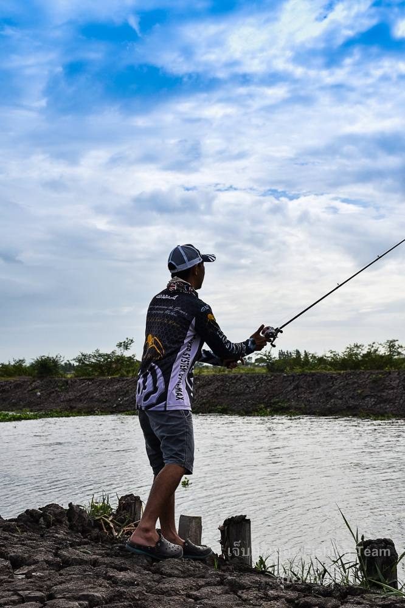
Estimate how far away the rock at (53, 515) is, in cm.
594.5
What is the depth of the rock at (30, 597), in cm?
395.3
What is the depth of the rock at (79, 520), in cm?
593.8
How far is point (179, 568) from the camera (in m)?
4.707
